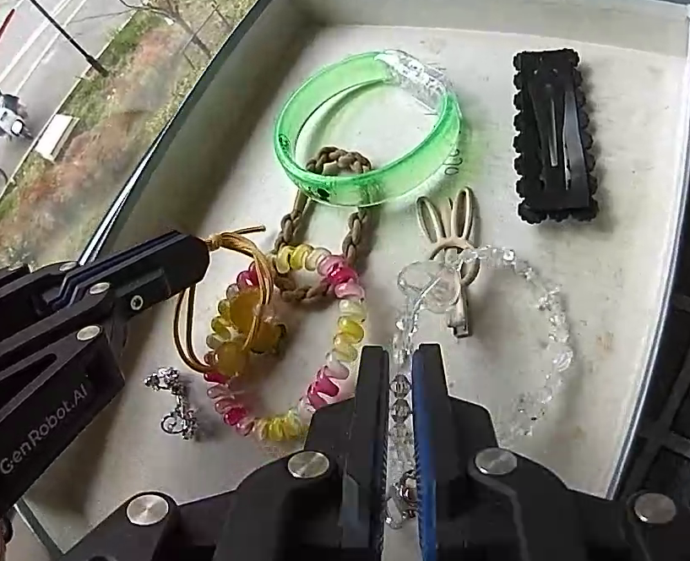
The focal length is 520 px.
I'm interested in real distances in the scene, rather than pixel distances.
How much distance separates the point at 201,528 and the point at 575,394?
0.116 metres

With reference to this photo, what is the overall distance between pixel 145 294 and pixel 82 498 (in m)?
0.120

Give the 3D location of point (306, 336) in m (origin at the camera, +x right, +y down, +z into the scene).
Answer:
(-0.014, 0.020, 0.187)

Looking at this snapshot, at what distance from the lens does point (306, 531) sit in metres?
0.075

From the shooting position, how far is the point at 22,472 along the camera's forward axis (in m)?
0.099

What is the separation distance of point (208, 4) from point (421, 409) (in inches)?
38.50

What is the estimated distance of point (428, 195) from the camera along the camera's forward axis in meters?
0.190

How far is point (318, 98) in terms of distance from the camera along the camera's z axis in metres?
0.220

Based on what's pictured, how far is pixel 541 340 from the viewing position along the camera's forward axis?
0.506 ft

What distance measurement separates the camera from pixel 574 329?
15.2cm

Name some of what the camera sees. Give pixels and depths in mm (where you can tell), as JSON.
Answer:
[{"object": "pink-yellow bead bracelet", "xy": [342, 324]}, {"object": "green bangle", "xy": [367, 129]}, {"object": "silver chain", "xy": [177, 404]}, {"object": "shallow grey box", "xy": [680, 129]}, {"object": "yellow pendant", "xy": [241, 324], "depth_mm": 189}, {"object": "black hair clip", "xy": [553, 146], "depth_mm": 170}]

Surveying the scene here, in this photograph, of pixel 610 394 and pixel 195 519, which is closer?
pixel 195 519

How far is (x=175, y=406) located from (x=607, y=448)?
0.529 ft

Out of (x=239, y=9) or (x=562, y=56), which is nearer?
(x=562, y=56)

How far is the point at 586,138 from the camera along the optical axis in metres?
0.167

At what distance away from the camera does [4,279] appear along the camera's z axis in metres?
0.169

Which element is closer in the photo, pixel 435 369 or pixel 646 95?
pixel 435 369

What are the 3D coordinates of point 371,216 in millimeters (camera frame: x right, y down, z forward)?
(10, -24, 195)
